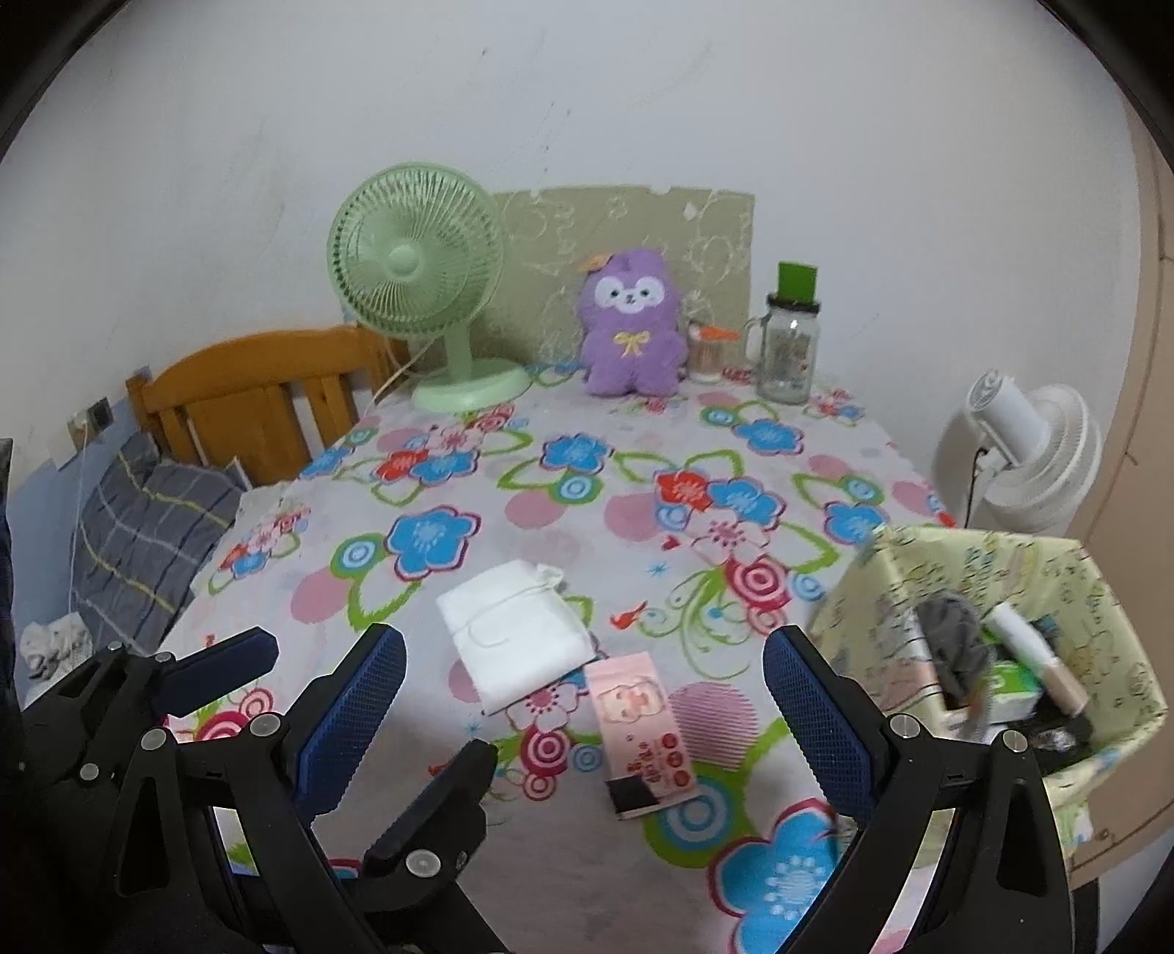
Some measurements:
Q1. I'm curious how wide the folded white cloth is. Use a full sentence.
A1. The real-world width of the folded white cloth is close to 7.2 cm.

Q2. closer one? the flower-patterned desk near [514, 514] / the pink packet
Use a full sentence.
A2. Between the flower-patterned desk and the pink packet, the lens is nearest to the pink packet.

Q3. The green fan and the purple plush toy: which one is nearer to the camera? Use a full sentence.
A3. Of the green fan and the purple plush toy, the one in front from the camera's view is the green fan.

